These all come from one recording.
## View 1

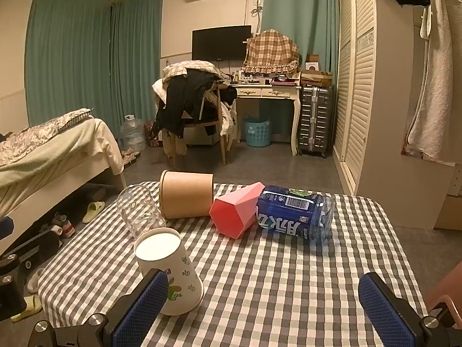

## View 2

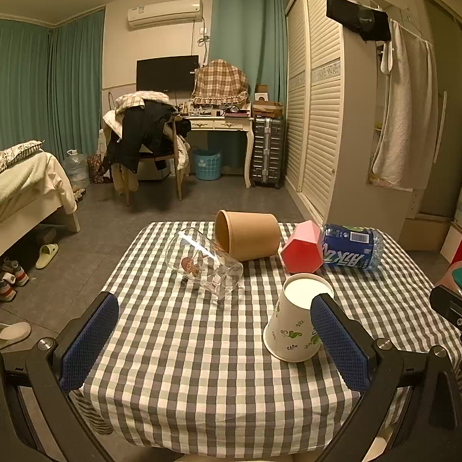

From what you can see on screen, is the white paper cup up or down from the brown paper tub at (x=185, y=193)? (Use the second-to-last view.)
down

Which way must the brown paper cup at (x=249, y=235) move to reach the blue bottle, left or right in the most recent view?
right

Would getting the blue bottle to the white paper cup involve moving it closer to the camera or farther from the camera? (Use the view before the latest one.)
closer

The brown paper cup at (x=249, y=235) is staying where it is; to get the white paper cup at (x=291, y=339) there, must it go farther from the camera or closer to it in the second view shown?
farther

